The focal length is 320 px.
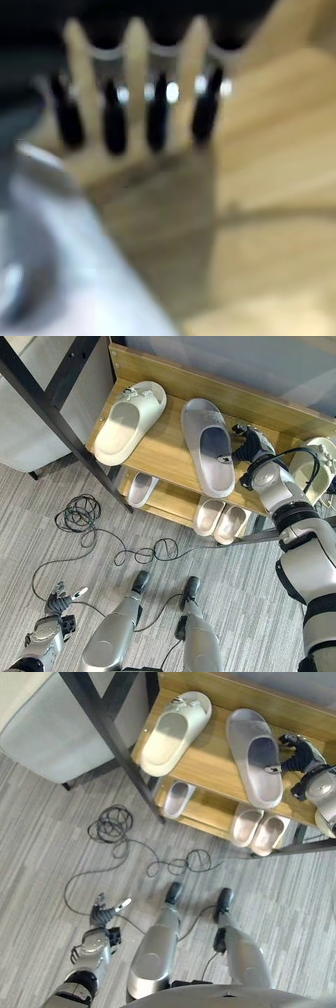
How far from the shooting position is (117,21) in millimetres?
85

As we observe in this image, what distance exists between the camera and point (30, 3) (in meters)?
0.051

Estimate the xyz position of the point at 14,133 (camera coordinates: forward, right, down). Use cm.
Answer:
(7.7, -3.8, -0.9)

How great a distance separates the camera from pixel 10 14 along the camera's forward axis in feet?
0.167

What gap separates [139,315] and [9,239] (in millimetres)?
55

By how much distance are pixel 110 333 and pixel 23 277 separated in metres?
0.041

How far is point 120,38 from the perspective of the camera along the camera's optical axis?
0.313 ft

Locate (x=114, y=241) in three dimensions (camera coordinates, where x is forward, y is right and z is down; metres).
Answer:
(0.197, -0.034, 0.046)

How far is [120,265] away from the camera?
0.434 ft

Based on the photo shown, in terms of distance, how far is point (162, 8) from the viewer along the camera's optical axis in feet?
0.263

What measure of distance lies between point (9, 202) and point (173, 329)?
7.8 cm

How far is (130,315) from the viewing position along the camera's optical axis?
11.5 centimetres

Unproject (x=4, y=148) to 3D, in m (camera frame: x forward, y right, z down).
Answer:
(0.077, -0.041, -0.005)

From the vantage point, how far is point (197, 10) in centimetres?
8.3

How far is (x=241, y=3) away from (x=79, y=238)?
10.2 centimetres

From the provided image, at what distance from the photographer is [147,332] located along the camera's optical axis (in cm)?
11.2
